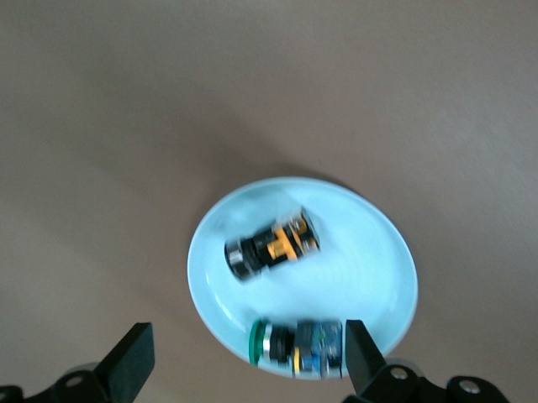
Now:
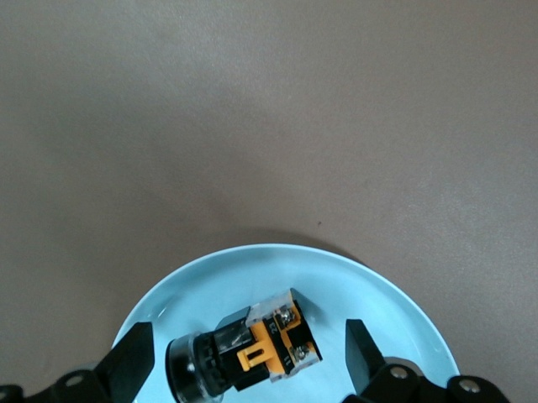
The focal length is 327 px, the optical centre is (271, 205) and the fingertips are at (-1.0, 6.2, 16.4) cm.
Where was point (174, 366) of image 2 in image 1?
[230, 255]
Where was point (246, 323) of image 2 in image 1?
[272, 230]
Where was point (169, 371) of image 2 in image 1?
[227, 258]
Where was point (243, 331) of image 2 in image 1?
[270, 234]
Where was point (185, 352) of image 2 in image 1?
[235, 247]
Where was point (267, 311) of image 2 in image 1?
[285, 222]
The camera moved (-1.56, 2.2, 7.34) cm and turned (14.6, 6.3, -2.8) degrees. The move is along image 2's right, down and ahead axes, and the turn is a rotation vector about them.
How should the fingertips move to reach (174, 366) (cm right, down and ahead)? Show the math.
Same point in image 1: (230, 255)
Lens distortion: small
Corrected for the turn = (230, 255) rotated by (-14.6, -6.3, 2.8) degrees = (183, 345)
Parallax in y = 345 - 366 = -21 px
Pixels from centre = 345 - 205 = 140 px
Depth = (focal length * move down - pixels from centre * move ahead) / parallax = (327 * 2.2 - 140 * 7.34) / (-21) = (719.4 - 1027.6) / (-21) = -308.2 / (-21) = 14.7 cm
Right of the camera = (x - centre x) * depth / focal length = (174 - 271) * 14.7 / 327 = -4.4 cm
Down from the camera = (y - centre y) * depth / focal length = (366 - 205) * 14.7 / 327 = 7.2 cm
Offset = (right, down, depth) - fingertips = (-4.4, 7.2, 14.7) - (-1.0, 6.2, 16.4) = (-3.4, 1.0, -1.7) cm
Would closing now pinch that exact spot? maybe
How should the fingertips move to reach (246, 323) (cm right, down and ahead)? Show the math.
Same point in image 1: (272, 230)
Lens distortion: small
Corrected for the turn = (272, 230) rotated by (-14.6, -6.3, 2.8) degrees = (231, 317)
Parallax in x = 231 - 246 = -15 px
Pixels from centre = 231 - 271 = -40 px
Depth = (focal length * move right - pixels from centre * move ahead) / parallax = (327 * (-1.56) - (-40) * 7.34) / (-15) = (-510.12 - (-293.6)) / (-15) = -216.52 / (-15) = 14.4 cm
Right of the camera = (x - centre x) * depth / focal length = (246 - 271) * 14.4 / 327 = -1.1 cm
Down from the camera = (y - centre y) * depth / focal length = (323 - 205) * 14.4 / 327 = 5.2 cm
Offset = (right, down, depth) - fingertips = (-1.1, 5.2, 14.4) - (-1.0, 6.2, 16.4) = (-0.1, -1.0, -2.0) cm
Would closing now pinch that exact spot? maybe
